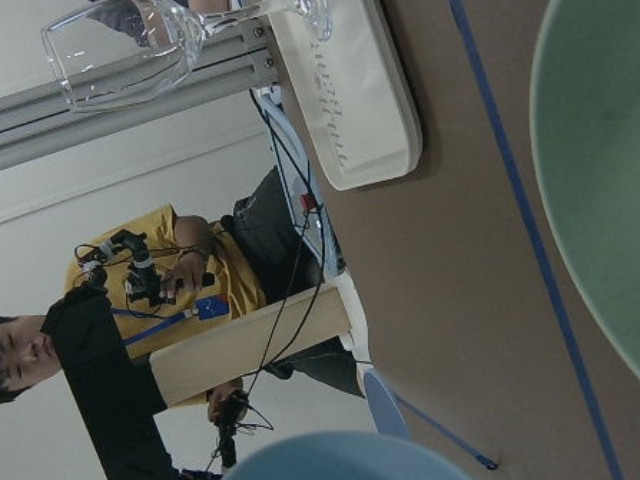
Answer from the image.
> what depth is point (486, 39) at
About 30.8 centimetres.
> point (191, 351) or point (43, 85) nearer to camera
Point (43, 85).
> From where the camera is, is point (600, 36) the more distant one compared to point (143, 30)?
No.
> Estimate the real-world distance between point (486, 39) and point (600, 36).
About 14.1 centimetres.
